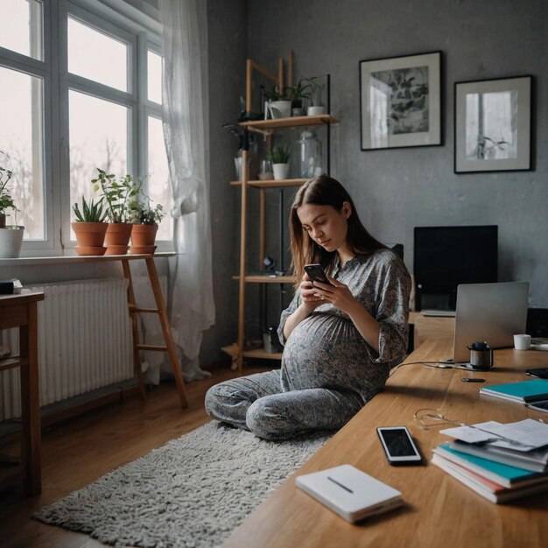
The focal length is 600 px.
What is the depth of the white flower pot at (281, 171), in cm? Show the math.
Edge pixels: (280, 163), (280, 180)
Real span across the view ≈ 12.5 cm
Span in pixels = 180 - 163 = 17 px
Distance from the camera = focal length * real span / span in pixels = 600 * 12.5 / 17 = 441.2 cm
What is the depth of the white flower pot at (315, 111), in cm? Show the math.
Edge pixels: (307, 111), (325, 109)
Real span across the view ≈ 12.5 cm
Span in pixels = sqrt((325 - 307)^2 + (111 - 109)^2) = 18 px
Distance from the camera = focal length * real span / span in pixels = 600 * 12.5 / 18 = 416.7 cm
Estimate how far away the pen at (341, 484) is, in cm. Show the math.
Edge pixels: (327, 476), (353, 493)
Real span across the view ≈ 5.3 cm
Span in pixels = sqrt((353 - 327)^2 + (493 - 476)^2) = 31 px
Distance from the camera = focal length * real span / span in pixels = 600 * 5.3 / 31 = 102.6 cm
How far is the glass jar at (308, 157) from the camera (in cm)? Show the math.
Edge pixels: (309, 130), (311, 177)
Real span across the view ≈ 33.4 cm
Span in pixels = sqrt((311 - 309)^2 + (177 - 130)^2) = 47 px
Distance from the camera = focal length * real span / span in pixels = 600 * 33.4 / 47 = 426.4 cm
